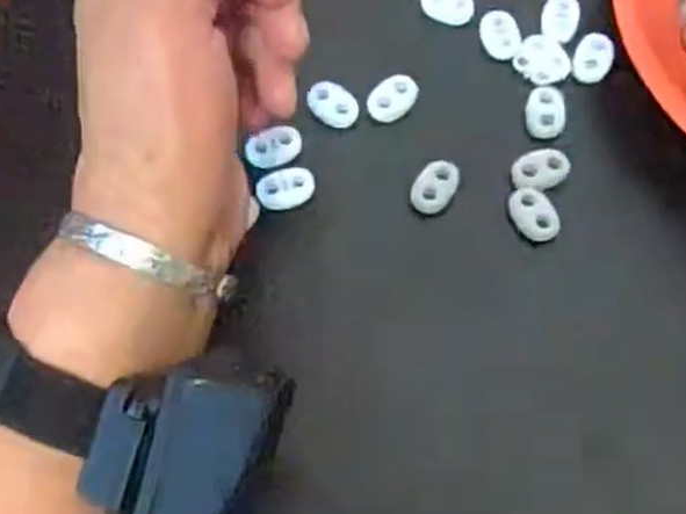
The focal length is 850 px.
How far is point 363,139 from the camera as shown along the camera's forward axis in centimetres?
34.4

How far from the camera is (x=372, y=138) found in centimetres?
34.5

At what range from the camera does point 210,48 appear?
0.235 m

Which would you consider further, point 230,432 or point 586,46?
point 586,46

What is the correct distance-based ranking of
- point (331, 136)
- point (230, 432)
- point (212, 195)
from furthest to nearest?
point (331, 136), point (212, 195), point (230, 432)

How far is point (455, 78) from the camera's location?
0.356m

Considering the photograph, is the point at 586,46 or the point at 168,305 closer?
the point at 168,305

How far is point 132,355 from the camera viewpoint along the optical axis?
9.30 inches

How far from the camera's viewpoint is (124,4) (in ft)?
0.754

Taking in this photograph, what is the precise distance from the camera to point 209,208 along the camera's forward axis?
245 mm

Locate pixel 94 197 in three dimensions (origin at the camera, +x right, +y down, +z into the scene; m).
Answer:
(-0.070, -0.017, 0.240)

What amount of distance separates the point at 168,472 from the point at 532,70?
22.3cm

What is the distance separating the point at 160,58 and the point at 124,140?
0.080 feet

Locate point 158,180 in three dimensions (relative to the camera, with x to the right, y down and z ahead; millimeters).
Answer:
(-51, -21, 233)

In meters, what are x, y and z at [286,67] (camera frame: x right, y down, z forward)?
(-0.019, -0.062, 0.282)

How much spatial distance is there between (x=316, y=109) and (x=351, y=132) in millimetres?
17

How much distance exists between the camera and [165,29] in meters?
0.227

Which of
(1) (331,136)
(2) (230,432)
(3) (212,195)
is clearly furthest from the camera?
(1) (331,136)

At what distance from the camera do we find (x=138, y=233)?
9.33 inches

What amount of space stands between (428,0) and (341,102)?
62 mm

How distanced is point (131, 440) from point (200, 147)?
8.1 centimetres

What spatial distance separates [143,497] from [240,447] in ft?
0.095
